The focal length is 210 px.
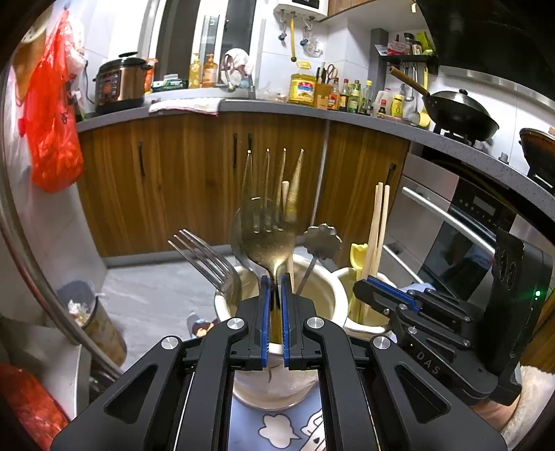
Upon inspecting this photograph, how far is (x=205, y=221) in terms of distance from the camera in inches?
38.55

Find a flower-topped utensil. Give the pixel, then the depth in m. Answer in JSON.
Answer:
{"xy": [322, 241], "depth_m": 0.141}

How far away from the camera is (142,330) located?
678mm

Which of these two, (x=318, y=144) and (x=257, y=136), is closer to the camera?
(x=257, y=136)

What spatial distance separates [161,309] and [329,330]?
951 millimetres

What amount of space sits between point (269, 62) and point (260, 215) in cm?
147.1

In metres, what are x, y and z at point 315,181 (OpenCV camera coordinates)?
(0.189, -0.243, 1.070)

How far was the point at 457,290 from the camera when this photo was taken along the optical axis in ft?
1.41

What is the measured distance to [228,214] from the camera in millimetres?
1006

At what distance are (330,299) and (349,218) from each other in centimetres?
80.1

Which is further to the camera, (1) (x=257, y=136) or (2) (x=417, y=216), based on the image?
(1) (x=257, y=136)

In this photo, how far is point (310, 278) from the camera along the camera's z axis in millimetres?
155

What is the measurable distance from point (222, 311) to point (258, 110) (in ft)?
2.77

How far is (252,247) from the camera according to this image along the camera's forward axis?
13.5cm

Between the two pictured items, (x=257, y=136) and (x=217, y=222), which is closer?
(x=257, y=136)

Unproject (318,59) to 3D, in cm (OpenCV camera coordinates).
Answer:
(29.2, -122.3, 115.6)

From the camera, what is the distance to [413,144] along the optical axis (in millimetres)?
541

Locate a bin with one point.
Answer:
(94, 319)

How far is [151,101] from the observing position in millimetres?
884

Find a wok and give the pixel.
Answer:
(458,111)

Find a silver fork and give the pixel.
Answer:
(205,258)

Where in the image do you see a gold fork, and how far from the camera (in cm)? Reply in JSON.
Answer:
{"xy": [269, 208], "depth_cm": 13.9}
